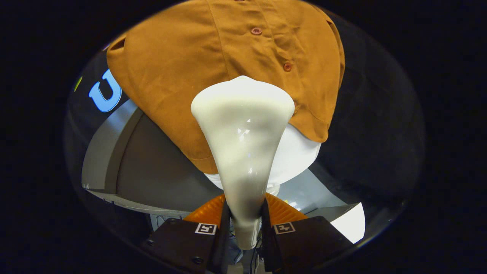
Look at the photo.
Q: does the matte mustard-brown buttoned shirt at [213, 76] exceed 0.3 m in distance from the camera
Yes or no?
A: No.
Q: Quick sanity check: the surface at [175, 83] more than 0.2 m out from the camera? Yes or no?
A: No.
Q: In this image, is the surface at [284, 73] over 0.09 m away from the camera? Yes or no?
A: Yes.
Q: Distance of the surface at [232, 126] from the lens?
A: 0.103 m.
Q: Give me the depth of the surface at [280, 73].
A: 0.154 m.
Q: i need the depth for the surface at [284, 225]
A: 0.063 m.
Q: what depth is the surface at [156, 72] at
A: 0.104 m.
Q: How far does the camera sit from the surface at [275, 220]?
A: 0.078 m.
